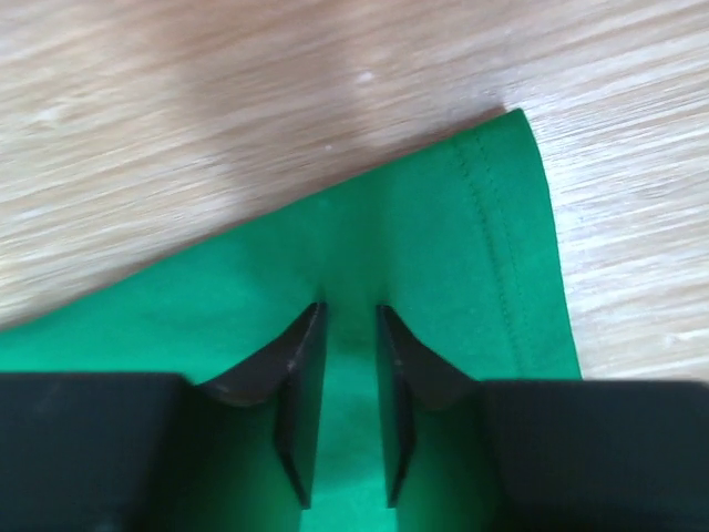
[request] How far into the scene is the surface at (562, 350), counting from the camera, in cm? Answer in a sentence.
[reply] The surface at (562, 350) lies at roughly 15.1cm from the camera.
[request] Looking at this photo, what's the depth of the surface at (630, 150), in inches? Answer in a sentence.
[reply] From the viewpoint of this photo, the surface at (630, 150) is 5.1in away.
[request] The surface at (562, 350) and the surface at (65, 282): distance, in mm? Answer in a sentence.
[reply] A straight line from the surface at (562, 350) to the surface at (65, 282) would be 182mm long.
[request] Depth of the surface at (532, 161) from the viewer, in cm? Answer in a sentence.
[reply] The camera sees the surface at (532, 161) at a depth of 12.9cm.
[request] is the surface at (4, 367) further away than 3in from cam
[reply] Yes
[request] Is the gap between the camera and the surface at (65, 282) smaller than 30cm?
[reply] Yes
